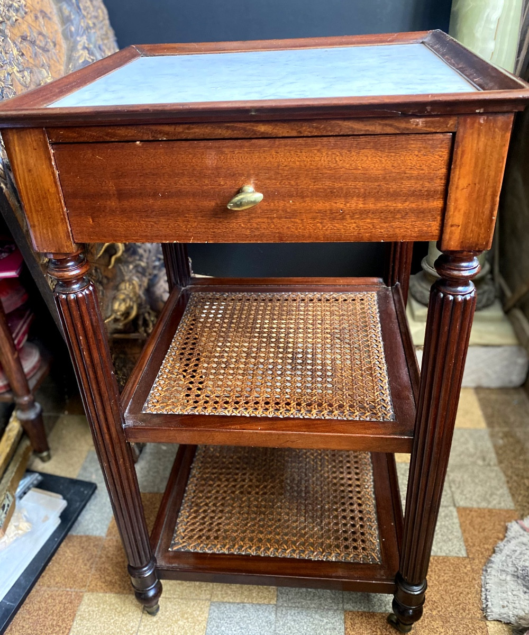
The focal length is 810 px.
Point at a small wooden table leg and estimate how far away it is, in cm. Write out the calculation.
Position in the image: (433, 426)
Edges: (404, 629), (458, 254)
Span in the image = sqrt((458 - 404)^2 + (629 - 254)^2) = 379 px
Real span ≈ 43.1 cm
Depth = focal length * real span / span in the image = 810 * 43.1 / 379 = 92.1 cm
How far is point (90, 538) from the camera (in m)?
1.29
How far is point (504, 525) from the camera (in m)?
1.28
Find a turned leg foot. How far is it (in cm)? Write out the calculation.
Position in the image: (146, 586)
Edges: (142, 567), (154, 615)
Span in the image = sqrt((154 - 142)^2 + (615 - 567)^2) = 49 px
Real span ≈ 6.8 cm
Depth = focal length * real span / span in the image = 810 * 6.8 / 49 = 112.4 cm
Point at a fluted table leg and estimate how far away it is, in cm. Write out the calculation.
Position in the image: (104, 415)
Edges: (66, 255), (152, 610)
Span in the image = sqrt((152 - 66)^2 + (610 - 255)^2) = 365 px
Real span ≈ 43.9 cm
Depth = focal length * real span / span in the image = 810 * 43.9 / 365 = 97.4 cm
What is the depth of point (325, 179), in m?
0.81
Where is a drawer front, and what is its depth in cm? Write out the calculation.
Position in the image: (275, 171)
Edges: (63, 190), (444, 187)
Span in the image = sqrt((444 - 63)^2 + (190 - 187)^2) = 381 px
Real span ≈ 39.0 cm
Depth = focal length * real span / span in the image = 810 * 39.0 / 381 = 82.9 cm
